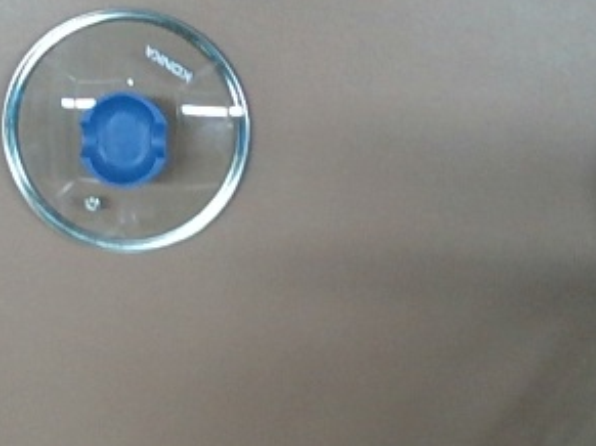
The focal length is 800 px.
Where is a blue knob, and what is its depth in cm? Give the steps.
Pixel: (123, 129)
Endpoints: (123, 93), (123, 185)
Apparent span = 185 - 93 = 92 px
True span: about 5.9 cm
Distance from the camera = focal length * true span / apparent span = 800 * 5.9 / 92 = 51.3 cm
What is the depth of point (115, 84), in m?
0.559
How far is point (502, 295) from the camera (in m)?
0.614
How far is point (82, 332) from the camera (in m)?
0.597
